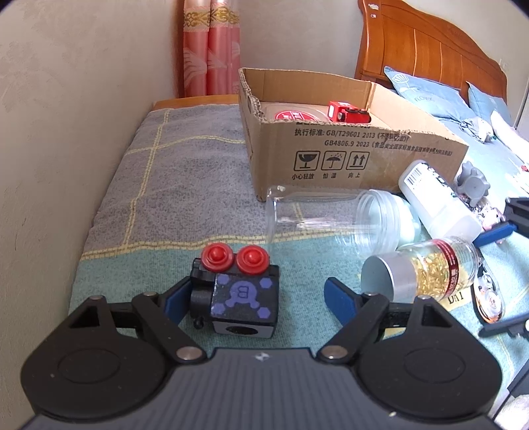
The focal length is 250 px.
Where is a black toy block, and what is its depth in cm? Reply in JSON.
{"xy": [235, 288], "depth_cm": 12.8}
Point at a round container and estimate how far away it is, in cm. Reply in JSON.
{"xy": [436, 268], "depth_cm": 12.7}
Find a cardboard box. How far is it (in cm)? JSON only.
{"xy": [307, 154], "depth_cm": 18.8}
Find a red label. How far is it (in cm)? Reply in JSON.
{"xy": [445, 248], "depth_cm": 13.4}
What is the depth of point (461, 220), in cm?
15.3
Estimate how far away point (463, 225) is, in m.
0.157
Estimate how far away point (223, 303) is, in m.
0.122
